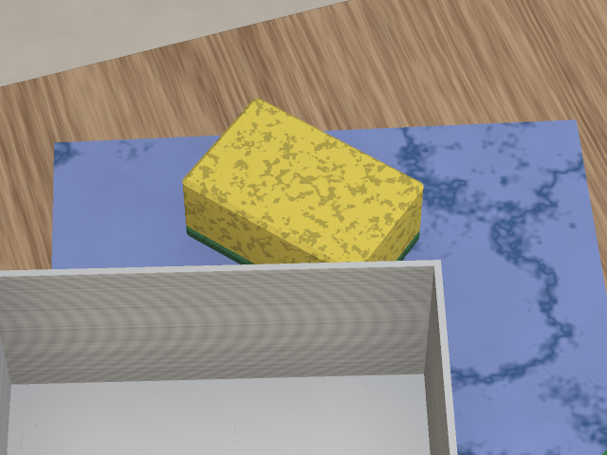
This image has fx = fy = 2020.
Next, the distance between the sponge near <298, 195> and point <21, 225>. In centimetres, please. 13.3 cm.
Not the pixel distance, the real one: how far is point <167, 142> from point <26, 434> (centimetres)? 16.6 cm.
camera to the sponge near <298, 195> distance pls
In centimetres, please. 87.1 cm.
